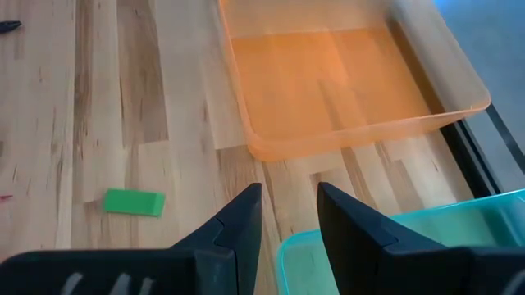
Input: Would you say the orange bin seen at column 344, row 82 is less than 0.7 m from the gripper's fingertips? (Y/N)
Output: Y
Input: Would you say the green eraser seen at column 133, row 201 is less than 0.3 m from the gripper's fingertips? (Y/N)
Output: Y
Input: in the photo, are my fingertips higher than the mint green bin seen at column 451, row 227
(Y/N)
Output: Y
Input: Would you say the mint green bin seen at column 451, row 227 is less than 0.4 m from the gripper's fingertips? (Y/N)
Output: Y
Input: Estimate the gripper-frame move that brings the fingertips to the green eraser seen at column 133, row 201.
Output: 0.132 m left, then 0.073 m down, then 0.109 m forward
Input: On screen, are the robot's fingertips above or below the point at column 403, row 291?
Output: above
